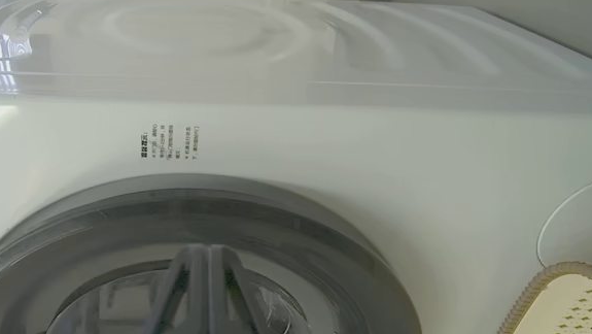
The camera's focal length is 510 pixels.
The spot at pixel (548, 266) sits fifty-two centimetres from the camera.
The distance from the camera to the spot at pixel (461, 33) comes out to fifty-nine centimetres.
As the crow flies, the spot at pixel (548, 266) to the spot at pixel (150, 53) is forty-one centimetres.
In this photo, of the spot at pixel (571, 237) and the spot at pixel (150, 53), the more distant one is the spot at pixel (571, 237).
From the camera's viewpoint, the closer of the spot at pixel (196, 134) and the spot at pixel (455, 219) is the spot at pixel (196, 134).
The direct distance between the spot at pixel (196, 134) and the spot at pixel (232, 181) works out to five centimetres.
From the viewpoint of this photo, the spot at pixel (232, 181) is thirty-nine centimetres away.
